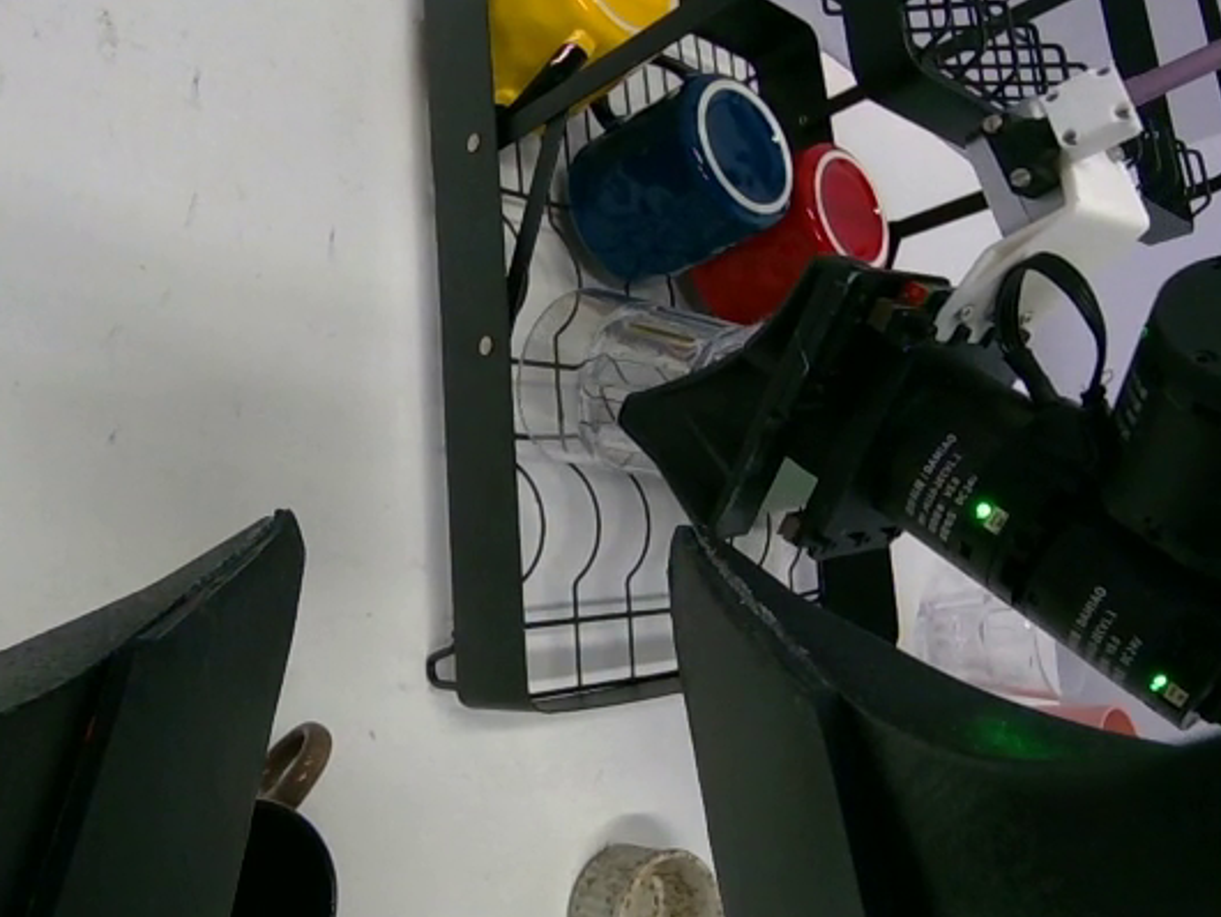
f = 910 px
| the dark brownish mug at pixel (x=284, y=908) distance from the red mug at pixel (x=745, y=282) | 39.0 cm |
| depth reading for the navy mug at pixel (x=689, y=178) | 43.0 cm |
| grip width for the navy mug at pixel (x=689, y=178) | 8.1 cm |
